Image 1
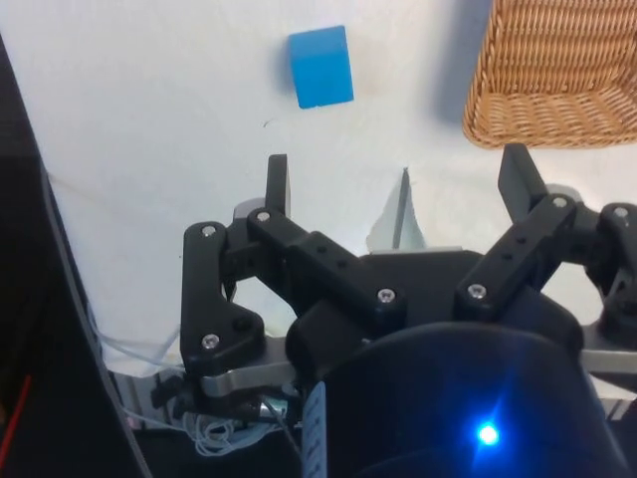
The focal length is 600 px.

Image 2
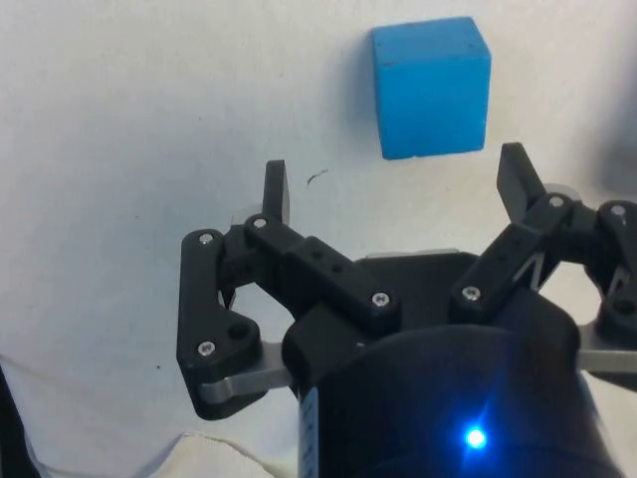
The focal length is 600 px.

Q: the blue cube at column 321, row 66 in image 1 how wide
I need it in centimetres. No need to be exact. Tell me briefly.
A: roughly 5 centimetres
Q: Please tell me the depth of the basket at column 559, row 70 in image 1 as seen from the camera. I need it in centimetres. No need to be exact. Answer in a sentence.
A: The depth is 57 centimetres.
